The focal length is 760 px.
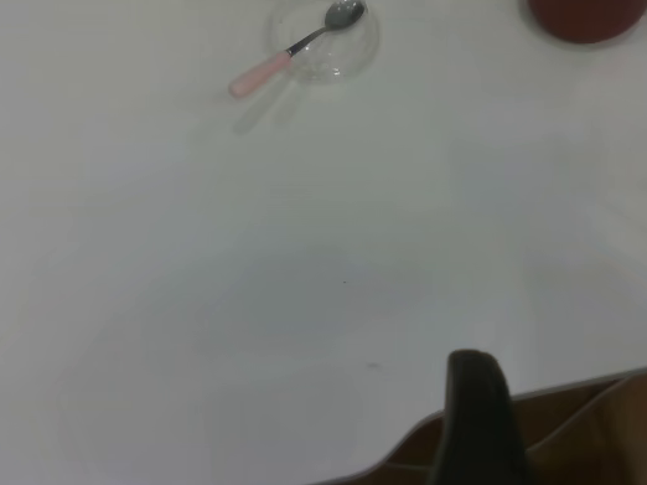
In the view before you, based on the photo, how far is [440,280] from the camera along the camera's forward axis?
19.73 inches

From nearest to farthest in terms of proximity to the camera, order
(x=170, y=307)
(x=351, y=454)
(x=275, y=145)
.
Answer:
(x=351, y=454)
(x=170, y=307)
(x=275, y=145)

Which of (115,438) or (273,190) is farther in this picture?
(273,190)

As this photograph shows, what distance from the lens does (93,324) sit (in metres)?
0.503

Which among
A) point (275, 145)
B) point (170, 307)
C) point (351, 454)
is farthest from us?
point (275, 145)

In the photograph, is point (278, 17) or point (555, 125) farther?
point (278, 17)

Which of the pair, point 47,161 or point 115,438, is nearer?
point 115,438

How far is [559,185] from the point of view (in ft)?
1.719

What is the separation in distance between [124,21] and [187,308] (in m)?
0.248

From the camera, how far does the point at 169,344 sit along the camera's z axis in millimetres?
494

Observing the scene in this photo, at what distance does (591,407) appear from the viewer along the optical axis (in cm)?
134.3

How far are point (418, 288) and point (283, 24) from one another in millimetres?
241

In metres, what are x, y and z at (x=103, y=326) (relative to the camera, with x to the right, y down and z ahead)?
(-0.142, 0.055, 0.501)

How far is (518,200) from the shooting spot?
0.521 metres

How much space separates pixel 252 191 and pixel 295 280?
0.246ft

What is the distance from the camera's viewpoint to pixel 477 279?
500 millimetres

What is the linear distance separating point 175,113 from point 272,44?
9.3 cm

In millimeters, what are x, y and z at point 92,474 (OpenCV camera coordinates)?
(-137, 138, 464)

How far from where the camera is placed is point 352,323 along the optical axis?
49.3 centimetres

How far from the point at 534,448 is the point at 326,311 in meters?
0.950

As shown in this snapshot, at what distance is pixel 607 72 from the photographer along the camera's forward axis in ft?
1.836

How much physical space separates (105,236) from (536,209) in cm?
29.6

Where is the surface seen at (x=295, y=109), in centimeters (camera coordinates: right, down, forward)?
(-2.1, -9.9, 56.2)
